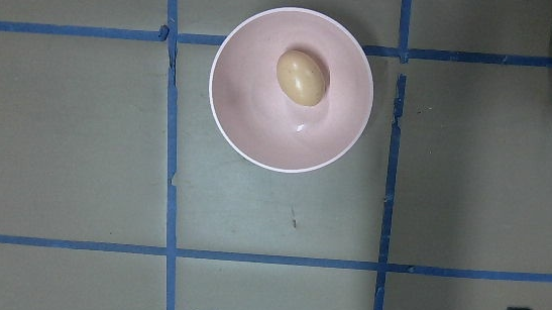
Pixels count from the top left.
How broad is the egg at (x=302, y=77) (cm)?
Roughly 5.6 centimeters.
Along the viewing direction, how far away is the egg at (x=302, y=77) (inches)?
I'd estimate 17.5 inches.
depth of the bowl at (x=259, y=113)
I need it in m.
0.484 meters from the camera.
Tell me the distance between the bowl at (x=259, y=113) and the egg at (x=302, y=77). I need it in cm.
approx 6.8 centimeters
